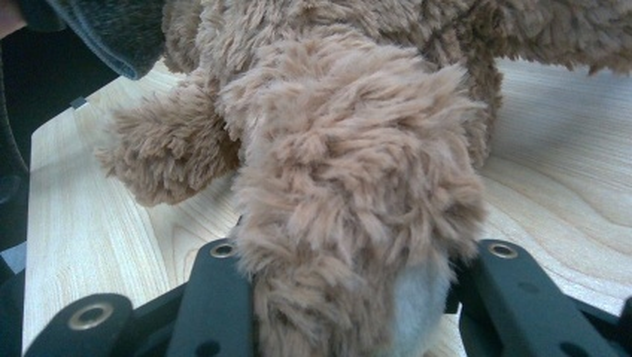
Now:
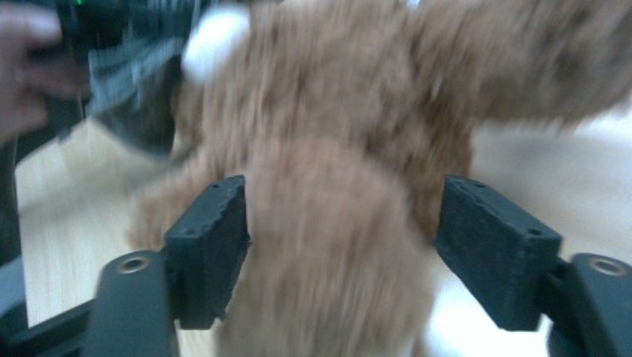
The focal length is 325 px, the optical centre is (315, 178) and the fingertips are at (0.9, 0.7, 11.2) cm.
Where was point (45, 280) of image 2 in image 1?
[45, 237]
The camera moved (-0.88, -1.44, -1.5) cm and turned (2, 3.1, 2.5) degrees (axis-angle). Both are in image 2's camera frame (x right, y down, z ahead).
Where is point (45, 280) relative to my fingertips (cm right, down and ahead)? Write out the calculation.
In image 1: (45, 237)
Lens distortion: small
With the camera's turn undone = (45, 237) rotated by (-2, -3.1, -2.5) degrees = (15, 265)
Disparity in x = 15 - 45 = -30 px
Pixels from centre = 15 - 315 = -300 px
Depth = (focal length * move right - pixels from centre * move ahead) / disparity = (325 * (-0.88) - (-300) * (-1.5)) / (-30) = (-286 - 450) / (-30) = -736 / (-30) = 24.5 cm
Right of the camera ~ -20.6 cm
Down from the camera ~ 7.8 cm
Offset = (right, down, depth) - fingertips = (-20.6, 7.8, 24.5) - (0.9, 0.7, 11.2) = (-21.5, 7.1, 13.3) cm
Between the fingers? no
